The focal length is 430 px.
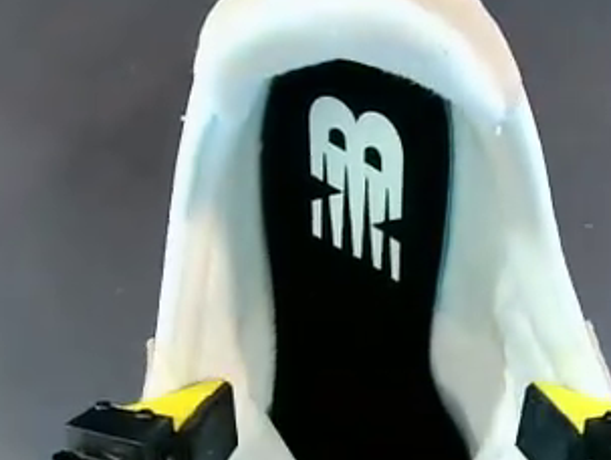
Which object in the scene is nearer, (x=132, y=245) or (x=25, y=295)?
(x=132, y=245)

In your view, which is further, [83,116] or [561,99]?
[83,116]

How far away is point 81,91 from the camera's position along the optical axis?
0.583 ft

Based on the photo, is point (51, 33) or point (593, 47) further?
point (51, 33)

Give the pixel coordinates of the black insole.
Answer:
(355,279)

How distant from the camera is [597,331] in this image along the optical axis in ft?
0.570

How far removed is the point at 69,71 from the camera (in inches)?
6.93

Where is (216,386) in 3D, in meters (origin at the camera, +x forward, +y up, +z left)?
(0.104, -0.040, 0.024)

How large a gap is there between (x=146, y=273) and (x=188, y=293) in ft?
0.333

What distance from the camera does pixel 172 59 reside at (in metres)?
0.169

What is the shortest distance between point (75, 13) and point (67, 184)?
85 millimetres

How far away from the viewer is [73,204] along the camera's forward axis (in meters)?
0.193

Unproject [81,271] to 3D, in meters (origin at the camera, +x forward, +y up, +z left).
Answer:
(0.202, -0.021, 0.120)

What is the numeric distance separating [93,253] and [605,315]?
0.261 meters

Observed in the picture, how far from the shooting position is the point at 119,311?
20.5cm

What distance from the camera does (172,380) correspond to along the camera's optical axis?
10.1cm

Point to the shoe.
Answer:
(234, 243)

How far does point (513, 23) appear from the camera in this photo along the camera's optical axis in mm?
145

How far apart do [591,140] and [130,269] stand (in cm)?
22.3
